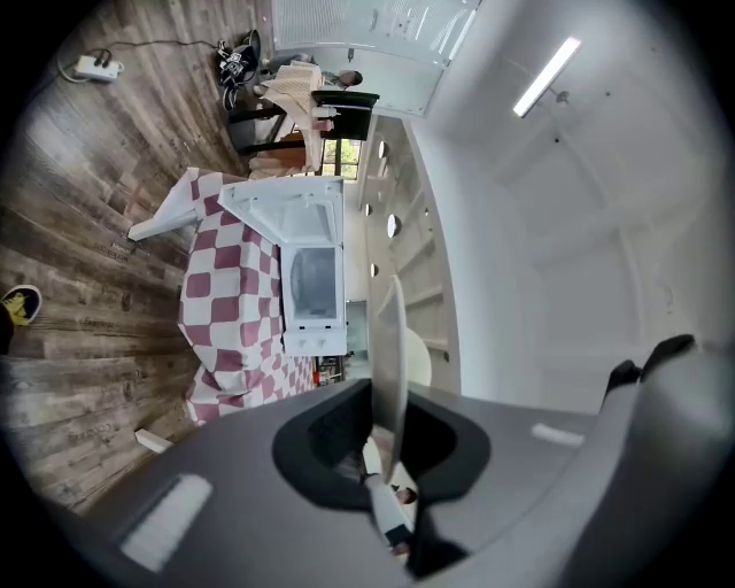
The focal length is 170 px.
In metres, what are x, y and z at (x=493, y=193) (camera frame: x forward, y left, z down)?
(2.251, -2.023, -1.642)

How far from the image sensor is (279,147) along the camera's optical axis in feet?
4.68

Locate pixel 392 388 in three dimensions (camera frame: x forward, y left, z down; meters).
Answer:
(0.085, -0.012, 0.051)

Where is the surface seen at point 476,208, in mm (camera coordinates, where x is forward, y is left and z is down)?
(2114, -1525, -1223)

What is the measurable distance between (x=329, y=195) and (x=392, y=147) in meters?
5.33

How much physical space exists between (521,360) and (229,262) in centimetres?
293.2

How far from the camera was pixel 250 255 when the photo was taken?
436mm

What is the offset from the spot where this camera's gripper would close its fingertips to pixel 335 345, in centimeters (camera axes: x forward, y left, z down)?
(57.0, 14.5, 15.7)

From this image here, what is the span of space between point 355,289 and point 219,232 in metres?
5.56

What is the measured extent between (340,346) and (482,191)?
3.07 meters

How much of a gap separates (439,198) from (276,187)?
2336 mm

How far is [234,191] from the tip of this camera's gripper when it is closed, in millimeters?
395

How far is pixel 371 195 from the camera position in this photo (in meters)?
5.39

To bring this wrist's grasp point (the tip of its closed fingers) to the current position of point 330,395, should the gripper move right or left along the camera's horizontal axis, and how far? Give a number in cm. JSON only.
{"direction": "left", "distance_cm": 2.8}

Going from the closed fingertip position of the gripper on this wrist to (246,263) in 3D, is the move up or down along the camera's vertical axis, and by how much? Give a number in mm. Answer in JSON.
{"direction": "up", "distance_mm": 137}

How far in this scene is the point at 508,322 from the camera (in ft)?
6.04

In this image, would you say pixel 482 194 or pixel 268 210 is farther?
pixel 482 194

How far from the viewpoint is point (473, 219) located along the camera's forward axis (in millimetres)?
2061

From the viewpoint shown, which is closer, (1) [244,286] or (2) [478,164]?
(1) [244,286]

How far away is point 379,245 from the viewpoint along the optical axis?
5.89 meters

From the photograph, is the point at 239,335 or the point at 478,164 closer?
the point at 239,335

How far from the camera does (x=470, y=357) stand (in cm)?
169.2

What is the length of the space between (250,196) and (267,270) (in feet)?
1.06

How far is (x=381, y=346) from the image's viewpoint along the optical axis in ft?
0.32

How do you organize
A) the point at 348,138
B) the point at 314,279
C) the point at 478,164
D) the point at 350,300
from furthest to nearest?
the point at 350,300, the point at 478,164, the point at 348,138, the point at 314,279

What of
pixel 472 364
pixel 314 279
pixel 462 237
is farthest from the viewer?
pixel 462 237

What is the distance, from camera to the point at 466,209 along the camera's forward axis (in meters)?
2.08
